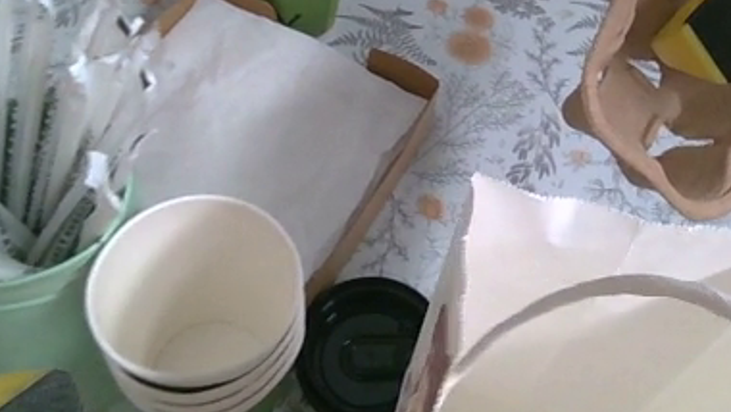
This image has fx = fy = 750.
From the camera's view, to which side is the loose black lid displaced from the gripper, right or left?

left

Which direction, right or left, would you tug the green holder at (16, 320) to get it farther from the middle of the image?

left

